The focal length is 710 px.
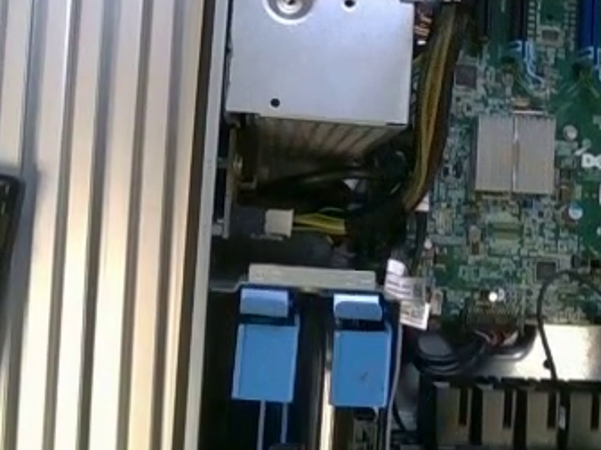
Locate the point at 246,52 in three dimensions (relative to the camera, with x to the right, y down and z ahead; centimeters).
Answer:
(-1.8, -5.7, 23.3)

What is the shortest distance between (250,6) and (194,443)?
143mm

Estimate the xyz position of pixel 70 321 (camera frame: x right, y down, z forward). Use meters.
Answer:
(-0.127, 0.053, 0.397)

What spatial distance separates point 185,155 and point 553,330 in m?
0.23

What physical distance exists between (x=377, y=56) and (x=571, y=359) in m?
0.25

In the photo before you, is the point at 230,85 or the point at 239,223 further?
the point at 239,223

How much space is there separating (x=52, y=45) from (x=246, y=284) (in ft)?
0.74

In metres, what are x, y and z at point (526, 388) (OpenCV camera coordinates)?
(0.102, 0.074, 0.318)

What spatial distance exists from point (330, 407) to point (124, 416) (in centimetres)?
19.0

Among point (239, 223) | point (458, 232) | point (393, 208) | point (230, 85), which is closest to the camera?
point (230, 85)

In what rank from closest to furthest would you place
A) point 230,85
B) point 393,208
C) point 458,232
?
point 230,85
point 393,208
point 458,232

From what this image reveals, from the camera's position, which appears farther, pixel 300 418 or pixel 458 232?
pixel 458 232

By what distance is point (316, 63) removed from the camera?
0.23 metres

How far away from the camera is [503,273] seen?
384 mm

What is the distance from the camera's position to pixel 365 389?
24.5 cm

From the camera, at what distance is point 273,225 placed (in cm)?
29.6

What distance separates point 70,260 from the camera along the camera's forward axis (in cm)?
39.6

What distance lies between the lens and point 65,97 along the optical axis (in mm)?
394

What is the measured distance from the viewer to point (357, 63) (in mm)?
235

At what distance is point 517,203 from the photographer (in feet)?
1.26

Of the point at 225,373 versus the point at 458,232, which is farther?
the point at 458,232

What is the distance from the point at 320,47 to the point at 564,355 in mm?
256

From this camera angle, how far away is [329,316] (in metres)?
0.25
